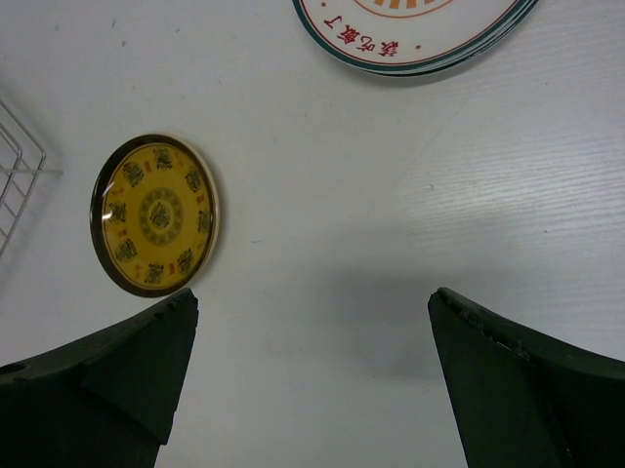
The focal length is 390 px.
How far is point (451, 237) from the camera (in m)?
0.270
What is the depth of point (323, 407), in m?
0.314
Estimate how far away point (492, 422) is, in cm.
9.7
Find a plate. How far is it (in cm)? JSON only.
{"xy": [154, 200], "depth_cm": 36.5}
